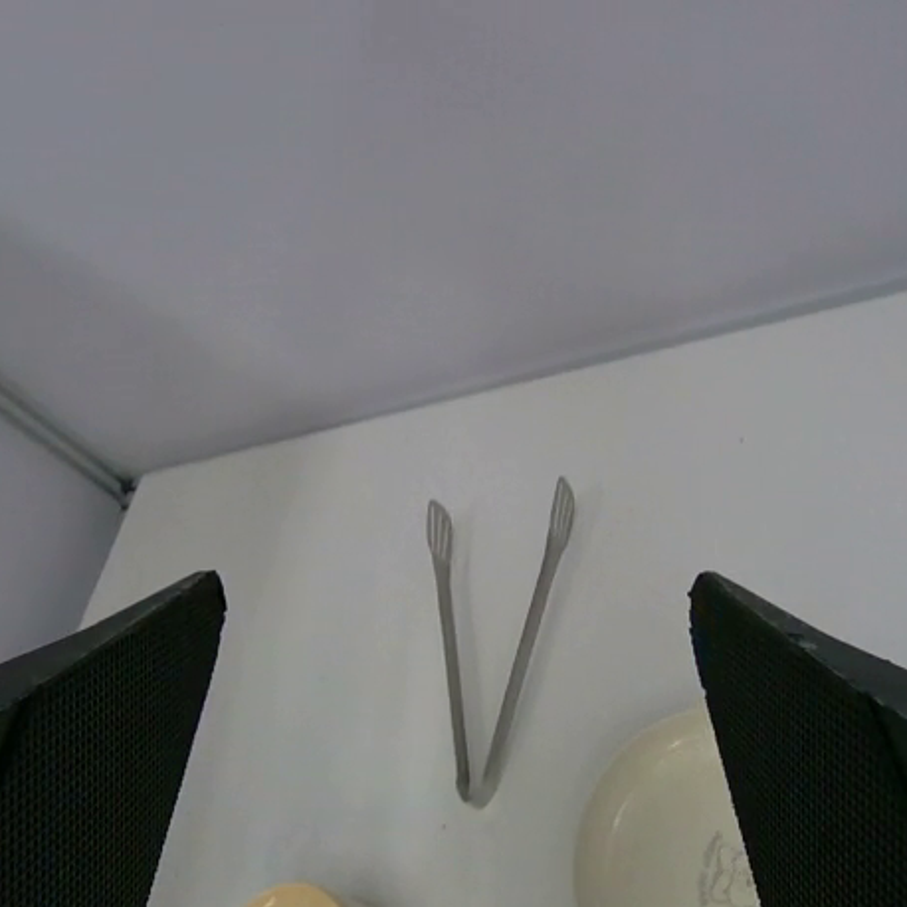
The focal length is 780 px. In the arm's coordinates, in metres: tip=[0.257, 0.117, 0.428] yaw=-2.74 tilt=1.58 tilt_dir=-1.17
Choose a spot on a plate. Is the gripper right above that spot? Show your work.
Plate: at (664, 882)
Spot straight below the gripper: below the picture
Gap right in the picture ≈ -0.051 m
Gap up in the picture ≈ 0.040 m
Picture right, in the arm's axes = (cos(yaw), sin(yaw)) = (cos(-2.74), sin(-2.74)) = (-0.920, -0.391)
Picture up, in the arm's axes = (-sin(yaw), cos(yaw)) = (0.391, -0.920)
Move = gap right × picture right + gap up × picture up = -0.051 × (-0.920, -0.391) + 0.040 × (0.391, -0.920) = (0.063, -0.017) m
Target = tip + move = (0.257, 0.117) + (0.063, -0.017) = (0.320, 0.100) m
Length of the move = √(0.063² + (-0.017)²) = 0.065 m
Lined up (within 0.02 m)? 0.065 ≥ 0.02, so no
